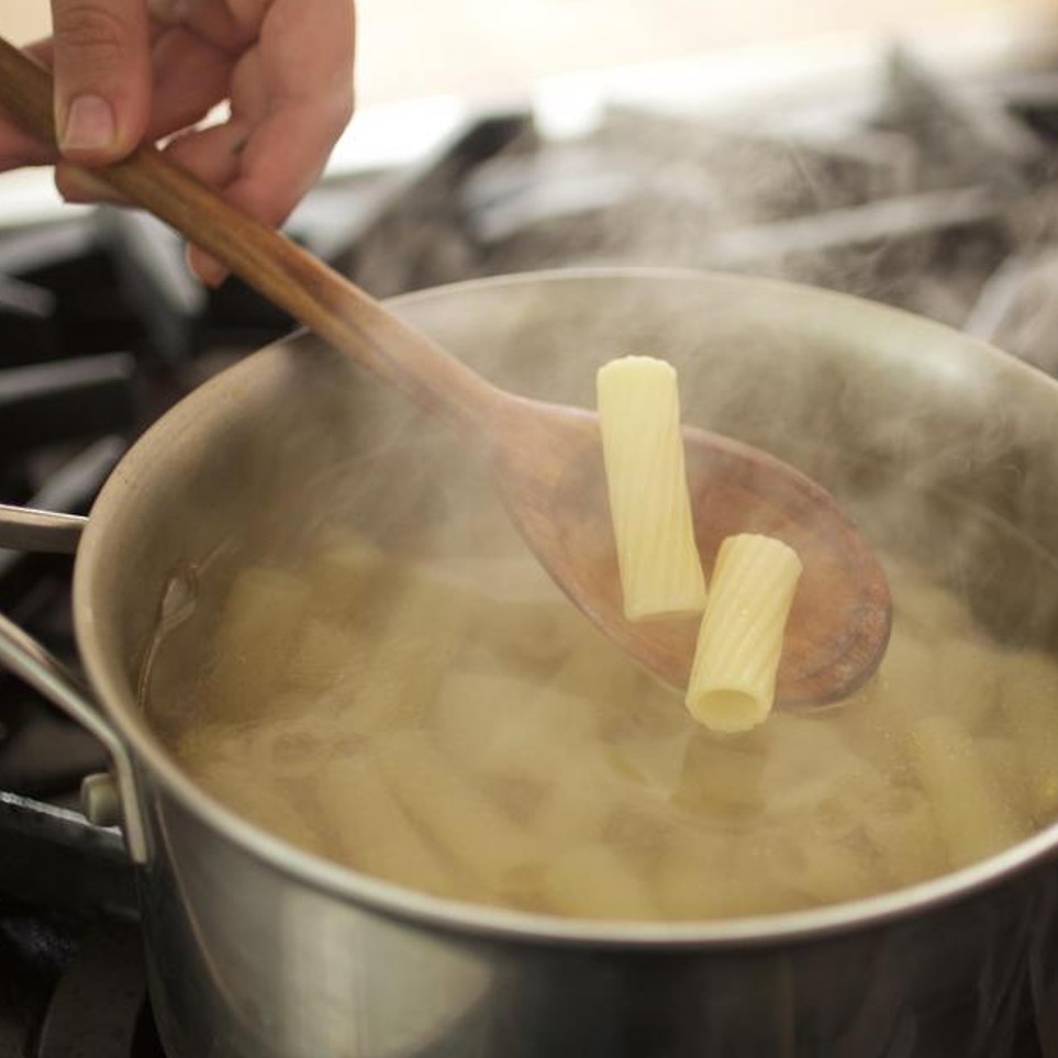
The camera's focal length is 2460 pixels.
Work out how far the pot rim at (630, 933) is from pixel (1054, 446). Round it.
The distance is about 20cm.
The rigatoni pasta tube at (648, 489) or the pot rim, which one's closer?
The pot rim, I think.
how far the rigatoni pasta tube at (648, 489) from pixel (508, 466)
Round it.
About 4cm, straight-line.
